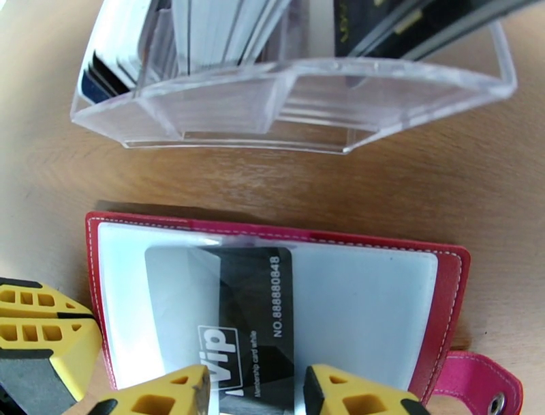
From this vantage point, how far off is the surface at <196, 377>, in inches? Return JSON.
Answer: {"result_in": 2.9}
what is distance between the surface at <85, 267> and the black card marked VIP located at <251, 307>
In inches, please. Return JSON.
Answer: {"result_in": 3.8}
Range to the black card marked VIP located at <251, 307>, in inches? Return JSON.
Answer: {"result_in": 3.7}
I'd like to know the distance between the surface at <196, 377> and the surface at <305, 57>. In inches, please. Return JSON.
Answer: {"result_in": 4.4}
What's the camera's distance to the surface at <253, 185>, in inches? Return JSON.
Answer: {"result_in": 4.0}
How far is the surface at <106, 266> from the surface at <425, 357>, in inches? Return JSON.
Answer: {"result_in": 5.3}
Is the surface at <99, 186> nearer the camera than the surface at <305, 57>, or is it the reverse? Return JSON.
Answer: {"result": "surface at <305, 57>"}
